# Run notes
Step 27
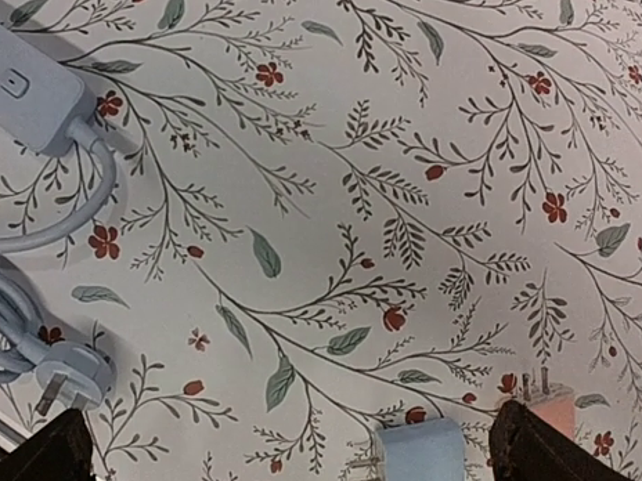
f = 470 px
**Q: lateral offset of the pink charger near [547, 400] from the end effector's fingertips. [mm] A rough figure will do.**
139 to the right

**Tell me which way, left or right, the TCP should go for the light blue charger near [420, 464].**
right

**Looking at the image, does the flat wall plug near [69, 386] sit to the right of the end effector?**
No.

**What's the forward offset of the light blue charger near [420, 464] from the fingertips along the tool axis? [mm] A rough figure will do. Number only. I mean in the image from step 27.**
64

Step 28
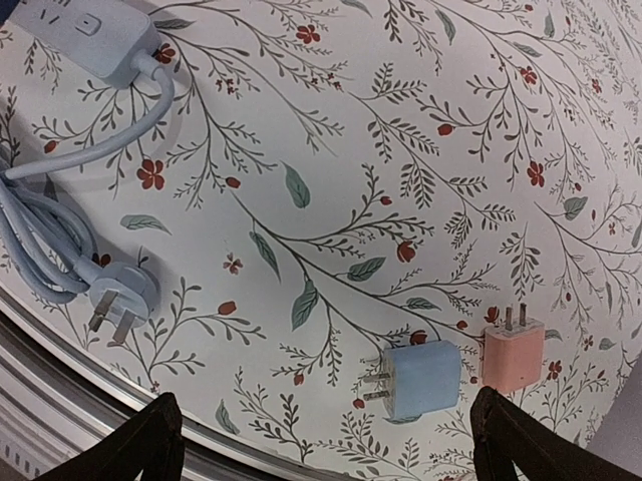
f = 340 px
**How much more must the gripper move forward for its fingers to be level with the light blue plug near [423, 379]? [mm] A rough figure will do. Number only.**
66

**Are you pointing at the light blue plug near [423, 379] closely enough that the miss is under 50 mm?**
No.

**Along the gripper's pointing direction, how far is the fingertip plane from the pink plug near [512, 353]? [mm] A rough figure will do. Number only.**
75

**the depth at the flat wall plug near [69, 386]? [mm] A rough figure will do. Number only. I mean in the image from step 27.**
204

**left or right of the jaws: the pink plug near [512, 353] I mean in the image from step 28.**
right

